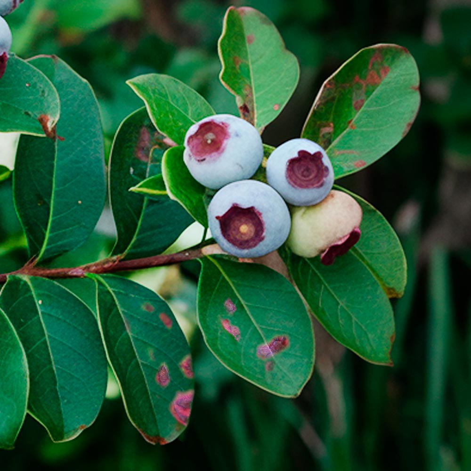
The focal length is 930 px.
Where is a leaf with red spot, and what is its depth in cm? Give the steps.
Location: (146, 357)
Opposite edges: (118, 276), (173, 439)
Span in the image = sqrt((173 - 118)^2 + (439 - 276)^2) = 172 px
Physical span ≈ 3.1 cm
Depth = focal length * physical span / span in the image = 930 * 3.1 / 172 = 16.8 cm
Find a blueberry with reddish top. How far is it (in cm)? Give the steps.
Location: (222, 150)
Opposite edges: (183, 158), (262, 143)
Span in the image = sqrt((262 - 183)^2 + (158 - 143)^2) = 80 px
Physical span ≈ 1.3 cm
Depth = focal length * physical span / span in the image = 930 * 1.3 / 80 = 15.1 cm
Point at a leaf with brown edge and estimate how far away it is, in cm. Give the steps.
Location: (365, 107)
Opposite edges: (329, 157), (406, 49)
Span in the image = sqrt((406 - 329)^2 + (157 - 49)^2) = 133 px
Physical span ≈ 2.4 cm
Depth = focal length * physical span / span in the image = 930 * 2.4 / 133 = 16.8 cm
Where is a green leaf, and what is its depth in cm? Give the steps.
Location: (61, 169)
Opposite edges: (51, 256), (72, 70)
Span in the image = sqrt((72 - 51)^2 + (256 - 70)^2) = 187 px
Physical span ≈ 3.5 cm
Depth = focal length * physical span / span in the image = 930 * 3.5 / 187 = 17.4 cm
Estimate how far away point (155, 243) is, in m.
0.178
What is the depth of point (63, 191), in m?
0.178
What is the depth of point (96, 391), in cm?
16.7
